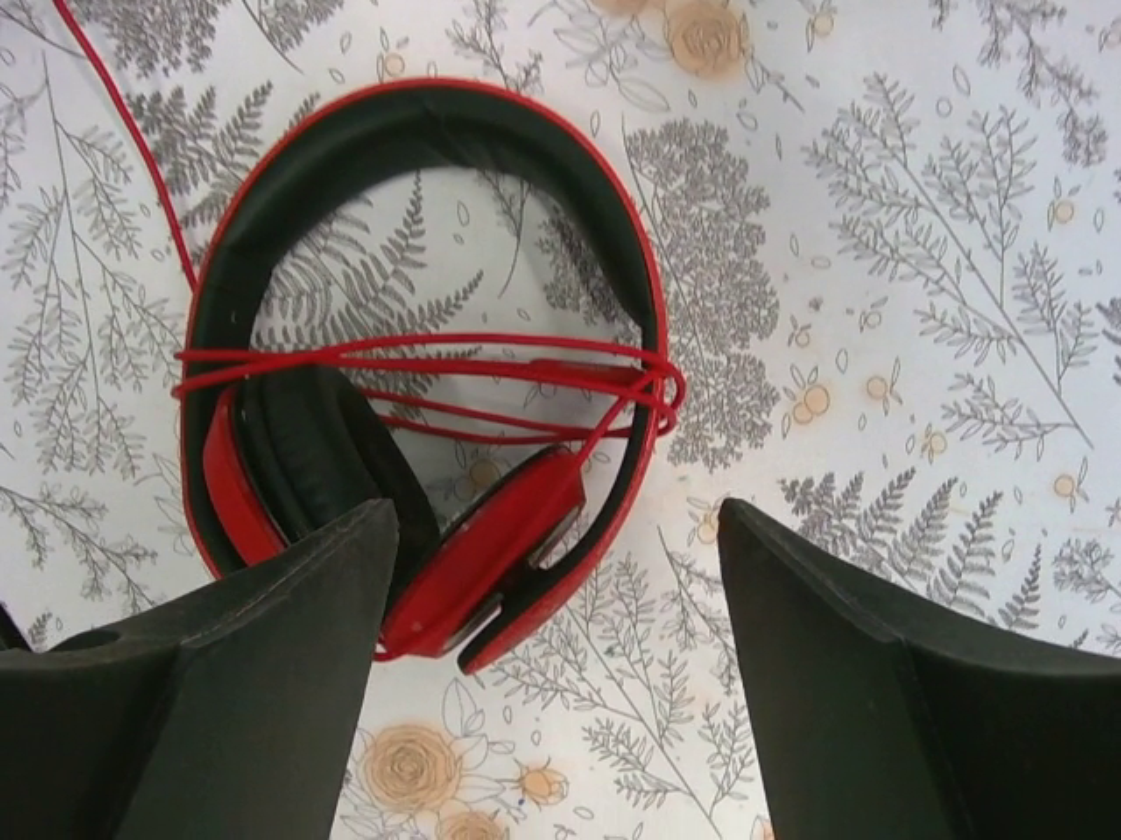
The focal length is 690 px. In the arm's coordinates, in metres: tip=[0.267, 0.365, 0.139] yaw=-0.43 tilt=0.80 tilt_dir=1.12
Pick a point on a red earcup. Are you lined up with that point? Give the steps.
Red earcup: at (535, 503)
Where the gripper would land if lowered vertically: (553, 475)
Offset right in the picture ≈ -0.005 m
Offset up in the picture ≈ -0.008 m
Picture right, in the arm's axes = (cos(yaw), sin(yaw)) = (cos(-0.43), sin(-0.43)) = (0.909, -0.417)
Picture up, in the arm's axes = (-sin(yaw), cos(yaw)) = (0.417, 0.909)
Move = offset right · picture right + offset up · picture up = -0.005 · (0.909, -0.417) + (-0.008) · (0.417, 0.909) = (-0.008, -0.005) m
New position = tip + move = (0.267, 0.365) + (-0.008, -0.005) = (0.259, 0.360) m
Distance to move = √((-0.008)² + (-0.005)²) = 0.009 m
Lined up (within 0.02 m)? 0.009 < 0.02, so yes
